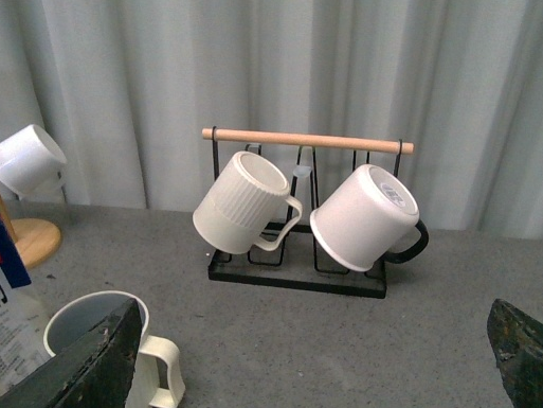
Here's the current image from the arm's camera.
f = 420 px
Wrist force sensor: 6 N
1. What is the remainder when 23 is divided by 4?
3
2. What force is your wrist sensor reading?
6 N
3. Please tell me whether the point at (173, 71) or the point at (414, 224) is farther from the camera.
I'd go with the point at (173, 71).
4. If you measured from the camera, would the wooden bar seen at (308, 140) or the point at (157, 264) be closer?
Should be the wooden bar seen at (308, 140).
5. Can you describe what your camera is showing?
Two pale mugs rest on a black rack with a wooden bar, with more white mugs off to the left, on a grey surface in front of a pale curtain.
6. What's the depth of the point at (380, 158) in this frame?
About 524mm from the camera.
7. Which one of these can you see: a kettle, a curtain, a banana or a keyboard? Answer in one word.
Curtain
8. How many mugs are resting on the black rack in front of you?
Two mugs
